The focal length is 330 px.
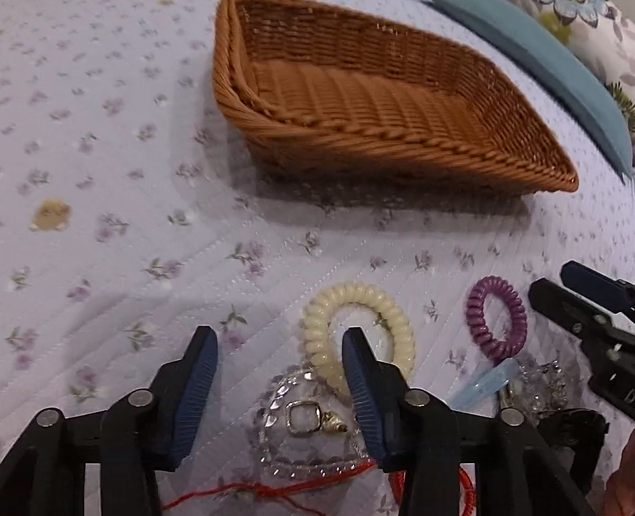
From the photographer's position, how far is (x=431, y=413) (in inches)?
2.86

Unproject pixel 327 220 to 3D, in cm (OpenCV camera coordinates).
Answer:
(0.6, -2.0, 17.7)

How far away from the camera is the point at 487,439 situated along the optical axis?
68mm

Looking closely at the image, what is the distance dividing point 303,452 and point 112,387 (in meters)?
0.079

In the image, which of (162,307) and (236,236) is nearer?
(162,307)

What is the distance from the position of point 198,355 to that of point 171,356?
0.097ft

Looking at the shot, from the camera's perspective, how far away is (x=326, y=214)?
0.179 meters

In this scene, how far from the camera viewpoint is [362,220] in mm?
187

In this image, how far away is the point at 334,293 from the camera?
0.155m

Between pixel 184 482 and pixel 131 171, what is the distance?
150 mm

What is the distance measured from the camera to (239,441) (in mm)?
108

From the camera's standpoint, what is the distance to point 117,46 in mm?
205

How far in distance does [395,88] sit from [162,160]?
217 mm

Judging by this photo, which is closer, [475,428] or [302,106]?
[475,428]

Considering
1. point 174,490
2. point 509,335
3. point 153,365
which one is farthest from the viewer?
point 509,335

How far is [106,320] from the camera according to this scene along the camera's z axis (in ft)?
0.366

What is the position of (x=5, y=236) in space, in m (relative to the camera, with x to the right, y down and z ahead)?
(-0.151, -0.009, 0.106)

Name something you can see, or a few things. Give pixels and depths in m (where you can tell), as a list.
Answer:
- purple spiral tie (480,312)
- lilac flowered quilt (50,151): 0.137 m
- cream spiral hair tie (325,306)
- red coil (467,488): 0.119 m
- brown wicker basket (395,141): 0.140 m
- clear bead bracelet (302,418)
